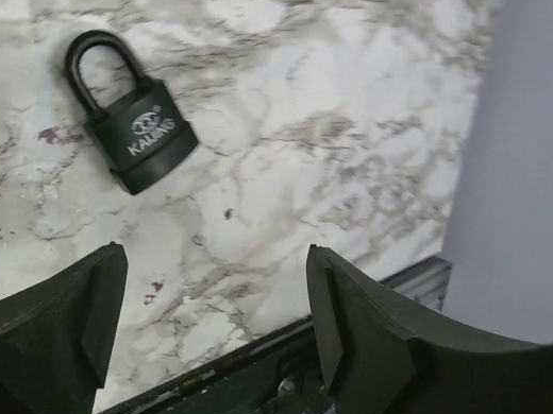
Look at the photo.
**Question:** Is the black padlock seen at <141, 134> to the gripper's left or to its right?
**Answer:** left

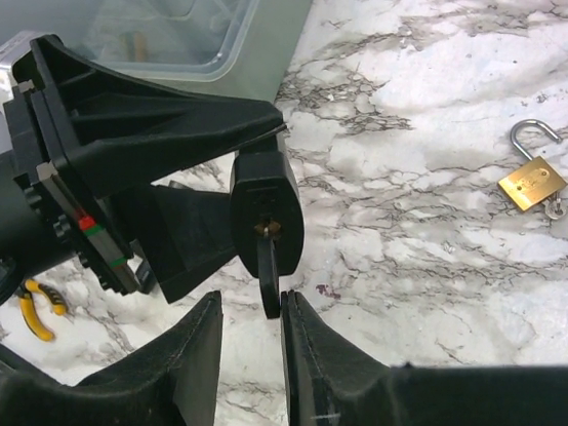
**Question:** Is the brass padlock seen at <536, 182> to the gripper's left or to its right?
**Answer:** right

